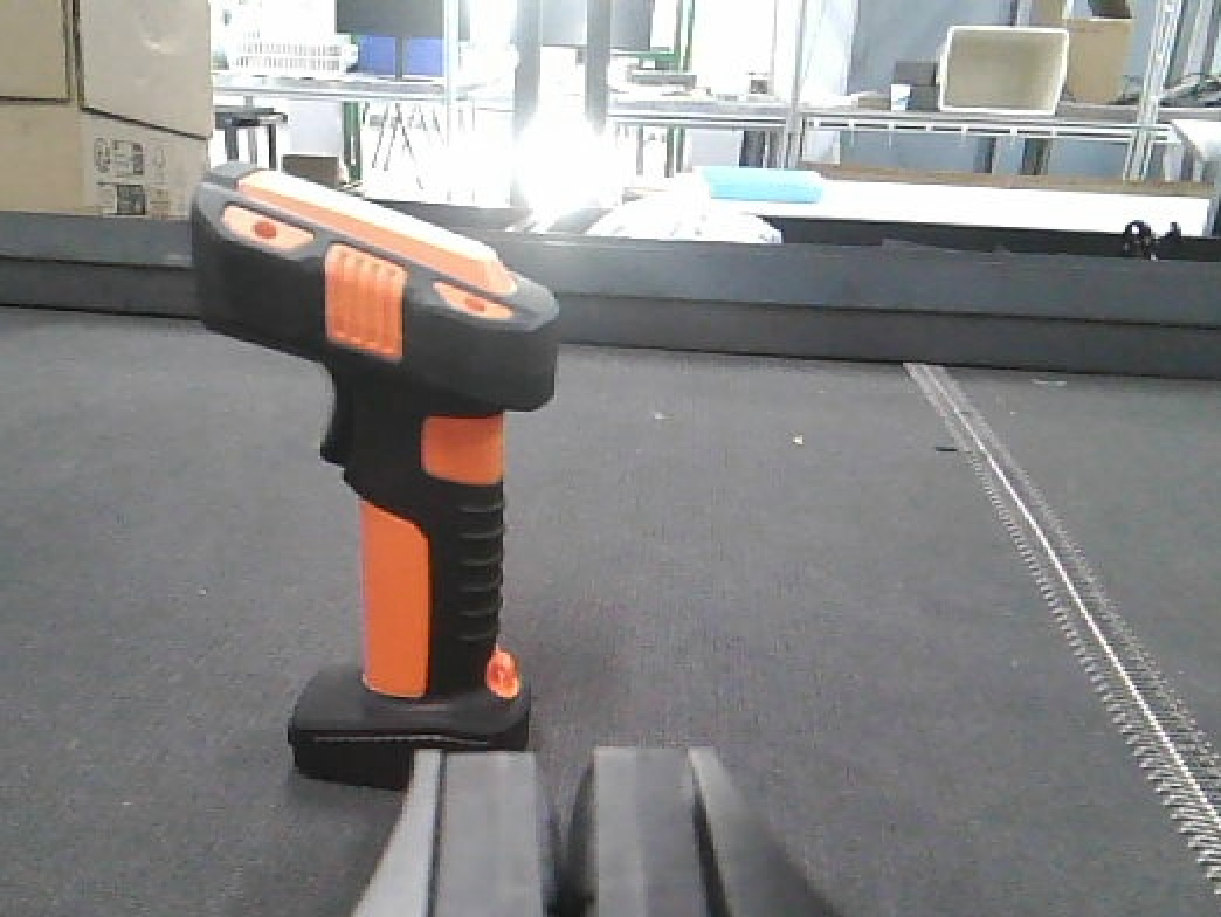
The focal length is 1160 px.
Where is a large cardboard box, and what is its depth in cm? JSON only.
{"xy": [24, 153], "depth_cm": 94.2}
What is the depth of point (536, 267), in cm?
89.1
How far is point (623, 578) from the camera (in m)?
0.515
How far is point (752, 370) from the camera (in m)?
0.850
